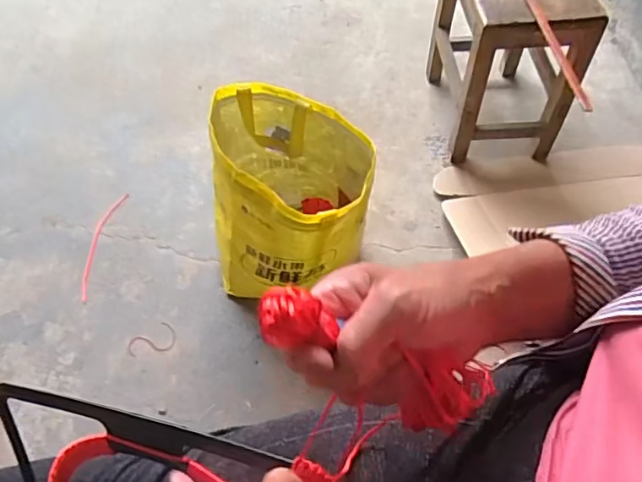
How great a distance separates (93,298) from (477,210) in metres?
0.67

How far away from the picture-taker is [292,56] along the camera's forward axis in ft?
4.10

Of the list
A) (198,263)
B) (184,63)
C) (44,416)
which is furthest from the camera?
(184,63)

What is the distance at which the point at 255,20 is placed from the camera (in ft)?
4.32

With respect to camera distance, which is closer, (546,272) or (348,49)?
(546,272)

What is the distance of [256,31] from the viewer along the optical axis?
1.30 meters

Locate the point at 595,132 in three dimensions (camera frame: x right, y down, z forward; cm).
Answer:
(52.7, -20.8, 107.0)

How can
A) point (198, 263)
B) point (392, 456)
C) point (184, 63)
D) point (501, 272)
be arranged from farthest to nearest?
point (184, 63), point (198, 263), point (392, 456), point (501, 272)

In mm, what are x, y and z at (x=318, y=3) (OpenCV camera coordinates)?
(-6, -608, 1394)

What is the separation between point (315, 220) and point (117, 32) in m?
0.96

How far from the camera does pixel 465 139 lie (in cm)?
100.4

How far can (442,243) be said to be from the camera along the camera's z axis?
94.6cm

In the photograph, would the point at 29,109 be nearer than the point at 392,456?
No

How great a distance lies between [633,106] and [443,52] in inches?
15.25

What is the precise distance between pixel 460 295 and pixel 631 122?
37.97 inches

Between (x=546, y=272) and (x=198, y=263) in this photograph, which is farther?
(x=198, y=263)

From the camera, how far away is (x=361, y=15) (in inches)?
52.11

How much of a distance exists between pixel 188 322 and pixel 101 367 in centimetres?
14.5

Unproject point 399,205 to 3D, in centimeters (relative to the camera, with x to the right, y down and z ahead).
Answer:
(14.4, -6.4, 100.2)

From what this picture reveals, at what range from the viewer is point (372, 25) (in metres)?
1.30

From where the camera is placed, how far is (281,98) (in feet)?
2.71

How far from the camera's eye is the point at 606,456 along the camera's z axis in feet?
0.90

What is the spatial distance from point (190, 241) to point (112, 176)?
0.745 ft
